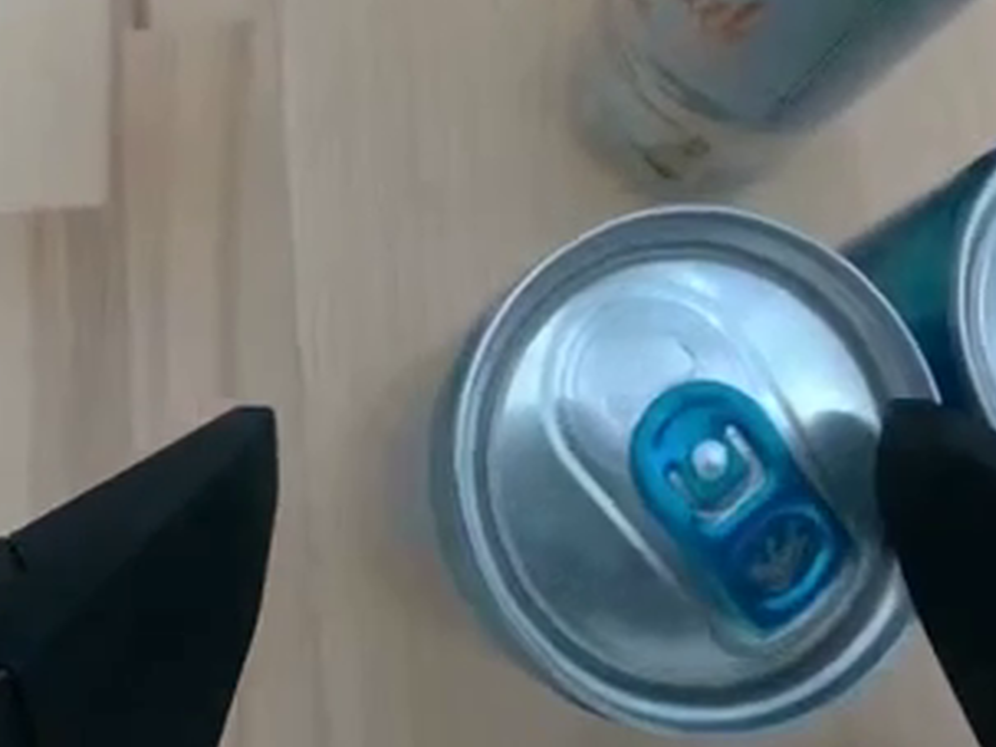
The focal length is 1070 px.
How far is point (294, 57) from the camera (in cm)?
25.4
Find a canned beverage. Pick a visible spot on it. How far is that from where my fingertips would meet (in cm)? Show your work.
Where the fingertips would meet: at (594, 442), depth ≈ 10.9 cm
Canned beverage: at (685, 366), depth ≈ 11.5 cm
Forward = object depth - fingertip depth = 11.5 - 10.9 = 0.6 cm
Right of the fingertips ≈ 1.0 cm
Down from the fingertips ≈ -0.7 cm
Distance = √(forward² + right² + down²) = √(0.6² + 1.0² + (-0.7)²) = 1.4 cm
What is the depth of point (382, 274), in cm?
24.4
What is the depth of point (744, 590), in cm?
11.0
